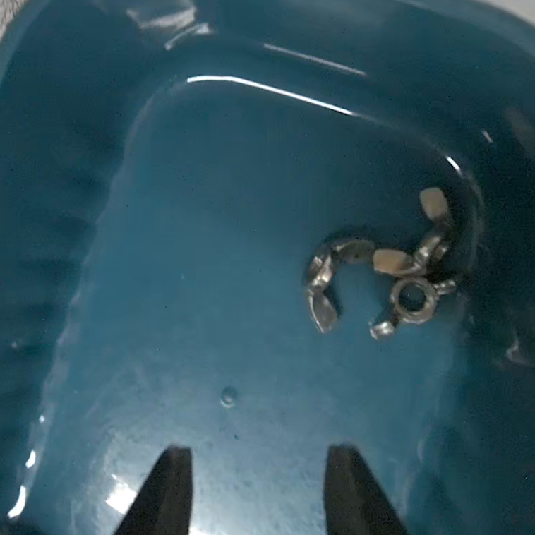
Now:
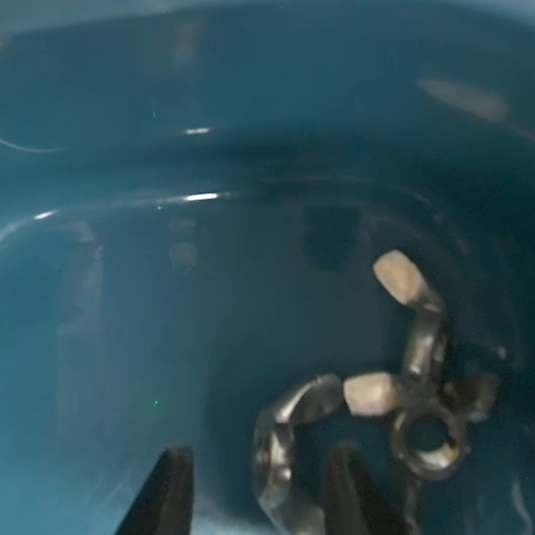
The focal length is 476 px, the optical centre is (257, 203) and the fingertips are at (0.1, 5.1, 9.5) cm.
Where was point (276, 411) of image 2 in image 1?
[332, 245]
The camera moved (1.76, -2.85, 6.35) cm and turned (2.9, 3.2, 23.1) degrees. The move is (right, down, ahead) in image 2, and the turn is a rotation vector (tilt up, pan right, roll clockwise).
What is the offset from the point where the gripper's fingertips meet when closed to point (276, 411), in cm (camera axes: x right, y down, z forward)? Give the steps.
Same point in image 1: (332, 245)
Lens distortion: small
Without the rotation = (332, 245) rotated by (-2.9, -3.2, -23.1) degrees = (321, 241)
Disparity in y = 241 - 411 = -170 px
Pixels from centre = 241 - 203 = 38 px
Depth = (focal length × move down - pixels from centre × move ahead) / disparity = (476 × (-2.85) - 38 × 6.35) / (-170) = (-1356.6 - 241.3) / (-170) = -1597.9 / (-170) = 9.4 cm
Right of the camera ≈ 0.4 cm
Down from the camera ≈ 3.8 cm
From the fingertips = (right, down, depth) - fingertips = (0.4, 3.8, 9.4) - (0.1, 5.1, 9.5) = (0.3, -1.3, -0.1) cm
Between the fingers? maybe
